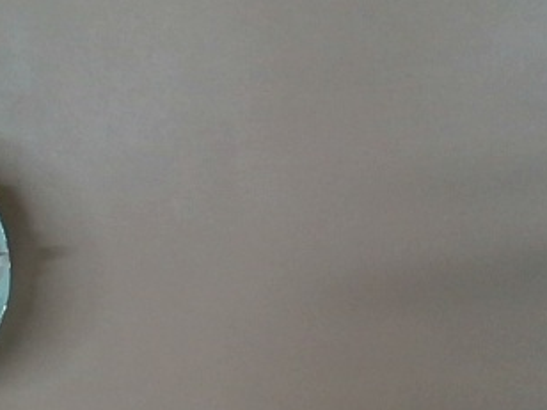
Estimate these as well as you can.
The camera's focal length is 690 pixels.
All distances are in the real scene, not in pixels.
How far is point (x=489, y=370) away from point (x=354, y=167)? 9.0 inches
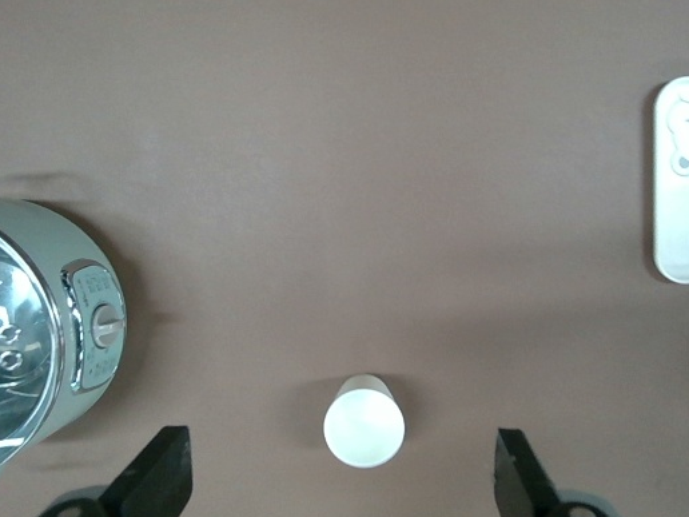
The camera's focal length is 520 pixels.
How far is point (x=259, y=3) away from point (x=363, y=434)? 17.7 inches
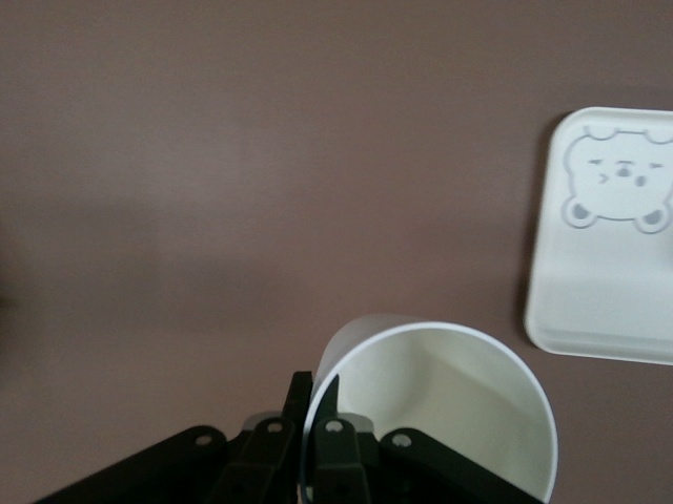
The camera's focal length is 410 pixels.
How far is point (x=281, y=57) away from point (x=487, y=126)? 7.8 inches
